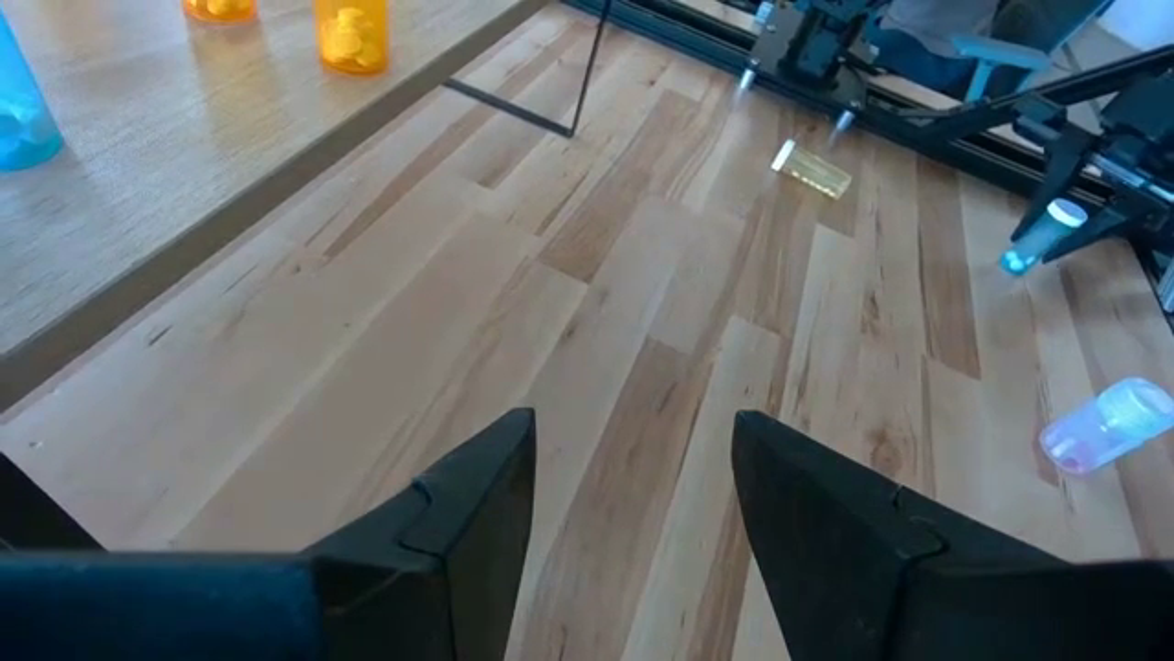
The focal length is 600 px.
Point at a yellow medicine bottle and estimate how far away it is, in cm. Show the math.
Pixel: (343, 30)
Edge pixels: (318, 36), (387, 36)
Span in pixels = 387 - 318 = 69 px
Real span: about 2.2 cm
Depth = focal length * real span / span in pixels = 600 * 2.2 / 69 = 19.1 cm
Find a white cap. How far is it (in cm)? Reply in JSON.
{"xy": [1066, 210], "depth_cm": 46.6}
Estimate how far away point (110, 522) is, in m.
0.232
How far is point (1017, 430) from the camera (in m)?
0.385
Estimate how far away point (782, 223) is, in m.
0.471
